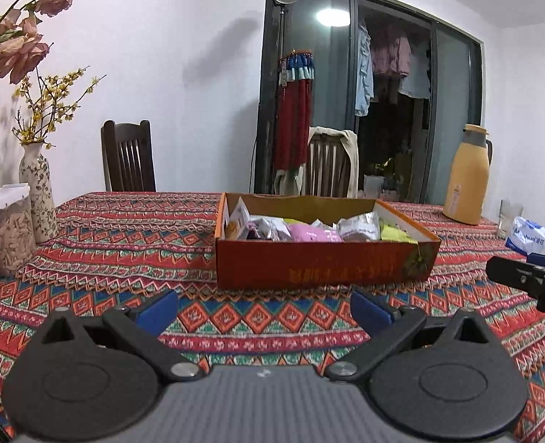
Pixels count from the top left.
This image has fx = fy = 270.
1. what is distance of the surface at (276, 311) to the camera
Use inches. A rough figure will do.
12 in, roughly.
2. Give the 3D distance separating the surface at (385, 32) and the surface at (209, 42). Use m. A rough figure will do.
Roughly 2.07 m.
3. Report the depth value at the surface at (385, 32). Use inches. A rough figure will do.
92 in or so.
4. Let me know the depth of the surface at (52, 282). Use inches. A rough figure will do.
Its depth is about 11 in.
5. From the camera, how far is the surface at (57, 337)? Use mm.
Roughly 66 mm from the viewpoint.
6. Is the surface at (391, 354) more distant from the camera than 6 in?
No
